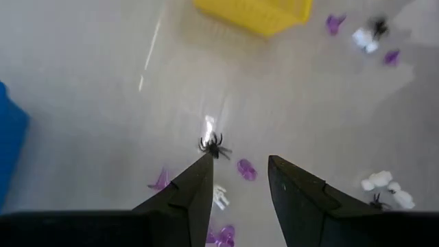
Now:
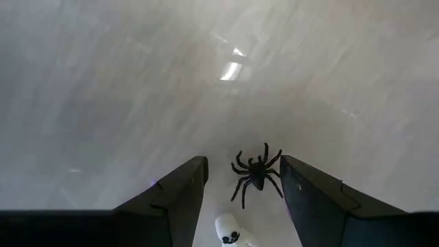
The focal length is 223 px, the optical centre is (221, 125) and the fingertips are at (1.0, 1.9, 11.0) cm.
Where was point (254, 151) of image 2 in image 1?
[208, 137]
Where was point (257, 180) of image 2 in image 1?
[214, 154]
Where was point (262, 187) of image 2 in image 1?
[218, 157]
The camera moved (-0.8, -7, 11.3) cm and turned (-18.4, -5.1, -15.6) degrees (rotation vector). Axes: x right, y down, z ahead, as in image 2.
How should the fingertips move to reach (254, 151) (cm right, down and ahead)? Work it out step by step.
Match in image 1: (208, 137)
Lens distortion: small
With the camera's turn undone = (208, 137) rotated by (18.4, 5.1, 15.6) degrees = (235, 63)
Shift in y = 63 − 151 = -88 px
Pixels from centre = 63 − 125 = -62 px
Depth = (focal length × move down − pixels from centre × move ahead) ÷ shift = (223 × (-7) − (-62) × 11.3) ÷ (-88) = (-1561 − (-700.6)) ÷ (-88) = -860.4 ÷ (-88) = 9.8 cm
Right of the camera = (x − centre x) × depth ÷ focal length = (254 − 221) × 9.8 ÷ 223 = 1.5 cm
Down from the camera = (y − centre y) × depth ÷ focal length = (151 − 125) × 9.8 ÷ 223 = 1.1 cm
Offset = (right, down, depth) − fingertips = (1.5, 1.1, 9.8) − (1.0, 1.9, 11.0) = (0.5, -0.8, -1.2) cm
Between the fingers? maybe
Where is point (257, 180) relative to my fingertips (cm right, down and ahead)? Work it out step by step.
Match in image 1: (214, 154)
Lens distortion: small
With the camera's turn undone = (214, 154) rotated by (18.4, 5.1, 15.6) degrees = (236, 82)
Shift in y = 82 − 180 = -98 px
Pixels from centre = 82 − 125 = -43 px
Depth = (focal length × move down − pixels from centre × move ahead) ÷ shift = (223 × (-7) − (-43) × 11.3) ÷ (-98) = (-1561 − (-485.9)) ÷ (-98) = -1075.1 ÷ (-98) = 11.0 cm
Right of the camera = (x − centre x) × depth ÷ focal length = (257 − 221) × 11.0 ÷ 223 = 1.8 cm
Down from the camera = (y − centre y) × depth ÷ focal length = (180 − 125) × 11.0 ÷ 223 = 2.7 cm
Offset = (right, down, depth) − fingertips = (1.8, 2.7, 11.0) − (1.0, 1.9, 11.0) = (0.8, 0.8, 0.0) cm
Between the fingers? yes
